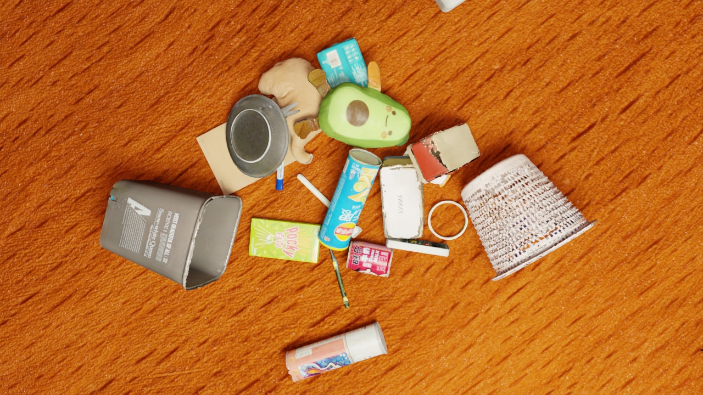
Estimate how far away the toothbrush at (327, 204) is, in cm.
112.0
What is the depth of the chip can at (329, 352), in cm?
110.4
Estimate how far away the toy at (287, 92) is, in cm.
108.6
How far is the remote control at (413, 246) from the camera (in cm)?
108.8
